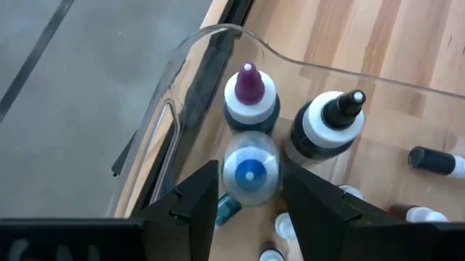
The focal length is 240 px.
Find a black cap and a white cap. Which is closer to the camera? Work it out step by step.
Black cap: pixel (343, 108), depth ≈ 10.2 cm
White cap: pixel (283, 223), depth ≈ 15.8 cm
Depths: 10.2 < 15.8
Closer to the camera: black cap
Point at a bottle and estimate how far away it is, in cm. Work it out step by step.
Position in the image: (251, 105)
Edges: (224, 95), (278, 99)
Span in pixels = sqrt((278 - 224)^2 + (99 - 95)^2) = 54 px
Physical span ≈ 2.7 cm
Depth = focal length * physical span / span in pixels = 240 * 2.7 / 54 = 12.0 cm
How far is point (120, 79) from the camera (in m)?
1.04
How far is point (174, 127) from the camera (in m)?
0.22
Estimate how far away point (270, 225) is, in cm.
19.8
